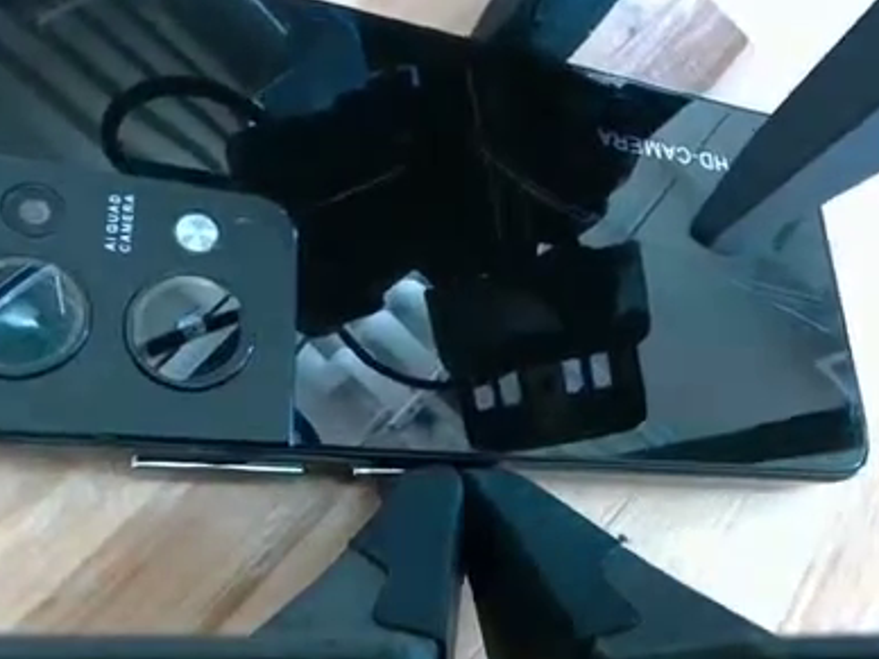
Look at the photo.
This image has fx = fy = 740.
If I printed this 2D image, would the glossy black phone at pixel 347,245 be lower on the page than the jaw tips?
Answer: no
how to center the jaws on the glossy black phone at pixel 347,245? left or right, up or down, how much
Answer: left by 18 mm, up by 34 mm
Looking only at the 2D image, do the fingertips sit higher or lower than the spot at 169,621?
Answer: higher
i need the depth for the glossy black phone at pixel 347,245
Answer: 111 mm
